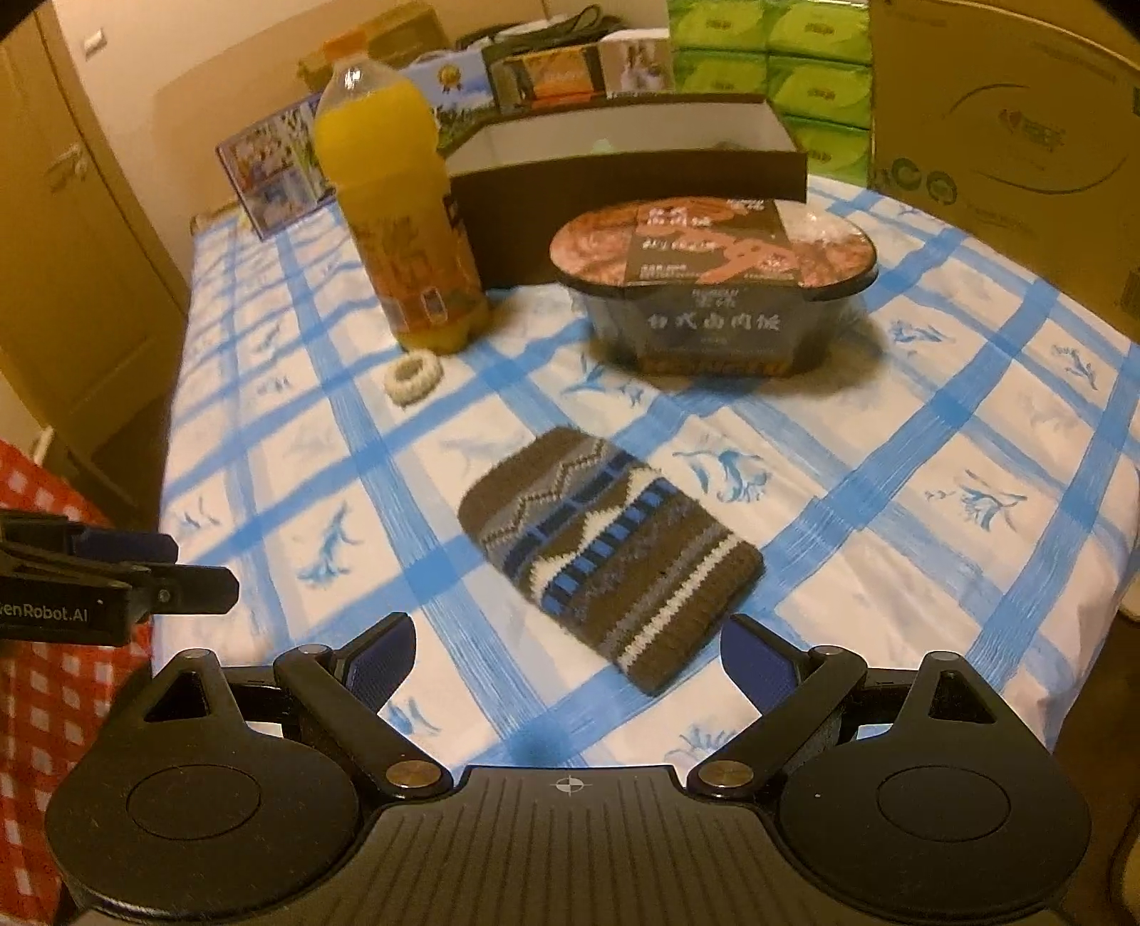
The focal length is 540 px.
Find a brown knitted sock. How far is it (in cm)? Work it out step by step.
Pixel: (607, 550)
Opposite edges: (548, 616), (661, 474)
Span in pixels = √((661 - 548)² + (616 - 474)²) = 181 px
True span ≈ 9.4 cm
Distance from the camera = focal length · true span / span in pixels = 540 · 9.4 / 181 = 28.0 cm
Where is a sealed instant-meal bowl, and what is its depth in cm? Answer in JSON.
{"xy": [717, 285], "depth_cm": 26.9}
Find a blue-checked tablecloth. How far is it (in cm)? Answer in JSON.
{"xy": [892, 513], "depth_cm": 25.4}
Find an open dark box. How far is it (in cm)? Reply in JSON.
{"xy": [628, 164], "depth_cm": 34.7}
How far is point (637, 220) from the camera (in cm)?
32.9
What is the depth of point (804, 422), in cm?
30.5
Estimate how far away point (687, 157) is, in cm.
33.2
